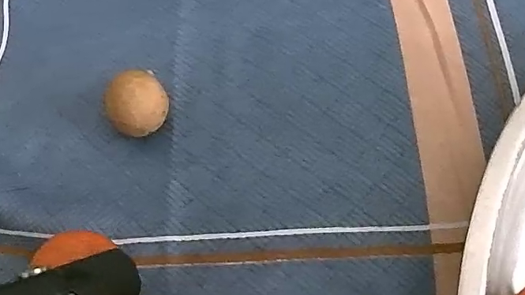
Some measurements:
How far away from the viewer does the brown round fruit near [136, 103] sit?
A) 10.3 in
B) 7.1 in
B) 7.1 in
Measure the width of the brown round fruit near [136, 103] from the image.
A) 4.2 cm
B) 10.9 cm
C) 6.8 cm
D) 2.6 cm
D) 2.6 cm
